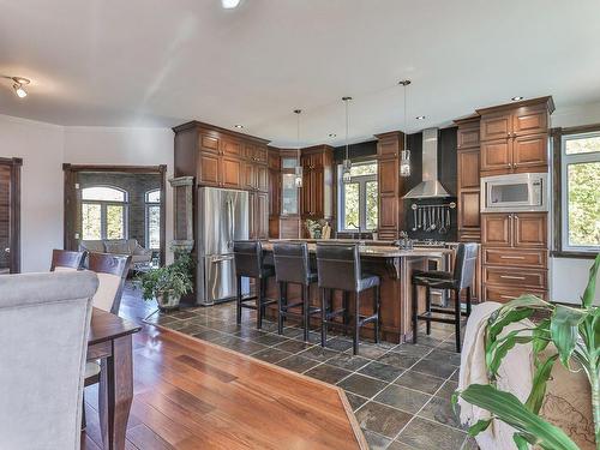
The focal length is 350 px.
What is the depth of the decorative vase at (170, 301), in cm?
485.5
